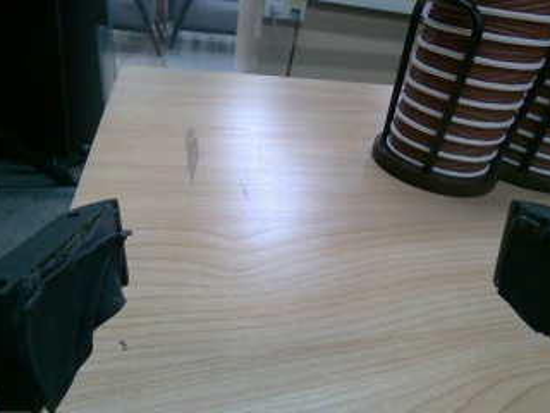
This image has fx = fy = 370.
The estimated depth of the surface at x=220, y=121 from the camera is 36.2 cm.
Going straight from the surface at x=47, y=105 to the surface at x=109, y=355 covers 134.0 cm.
The vector from the surface at x=504, y=312 to the surface at x=487, y=298 has a length of 1.0 cm.
